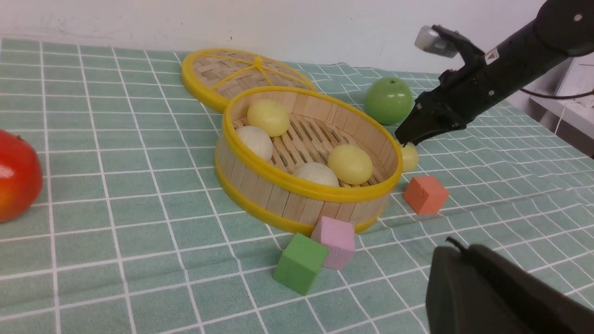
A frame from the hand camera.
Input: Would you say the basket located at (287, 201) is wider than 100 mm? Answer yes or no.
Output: Yes
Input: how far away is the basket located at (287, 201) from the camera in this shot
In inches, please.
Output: 16.4 in or so.
